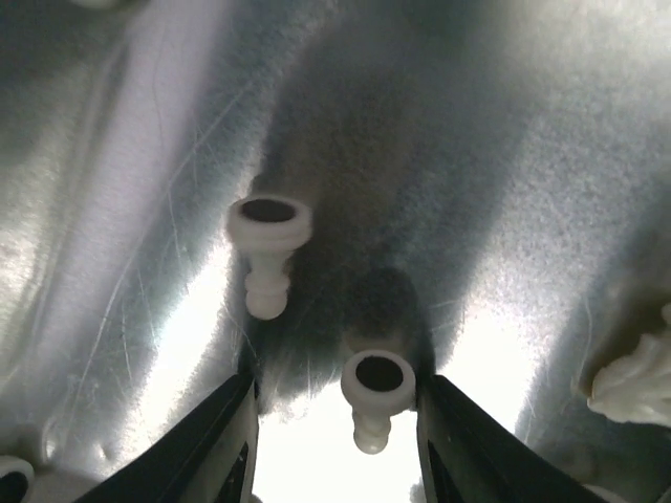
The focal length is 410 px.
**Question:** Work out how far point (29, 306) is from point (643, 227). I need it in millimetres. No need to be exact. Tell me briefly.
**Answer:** 137 mm

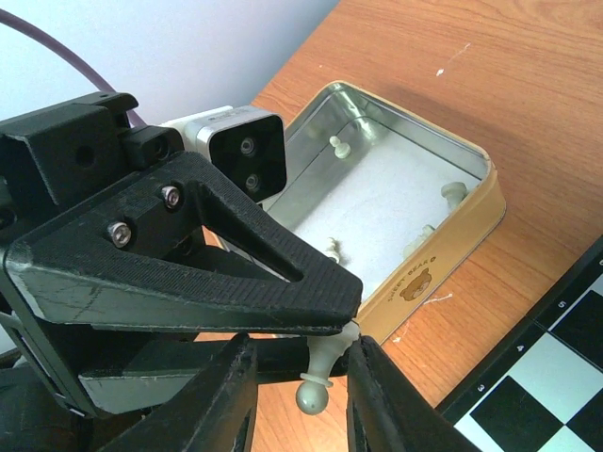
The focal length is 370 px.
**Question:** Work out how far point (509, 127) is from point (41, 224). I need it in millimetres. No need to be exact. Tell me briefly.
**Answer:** 304 mm

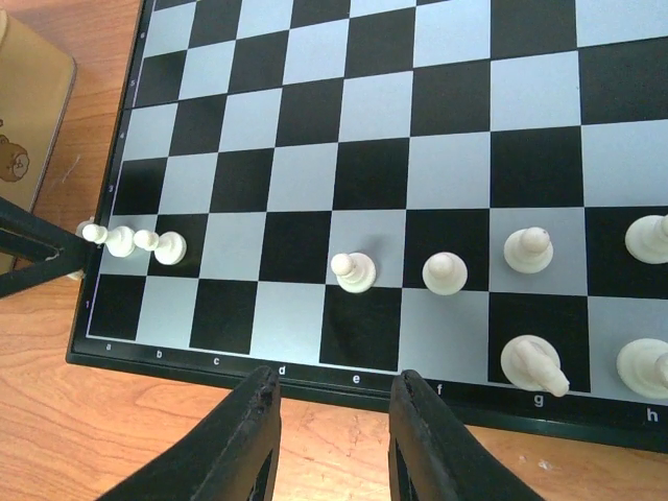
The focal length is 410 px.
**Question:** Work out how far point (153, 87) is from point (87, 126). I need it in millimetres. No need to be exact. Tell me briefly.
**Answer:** 71 mm

